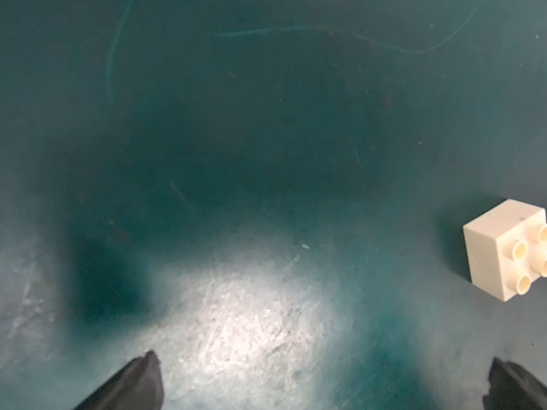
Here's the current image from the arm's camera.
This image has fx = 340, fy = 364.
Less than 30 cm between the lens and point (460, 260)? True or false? true
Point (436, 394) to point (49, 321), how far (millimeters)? 168 mm
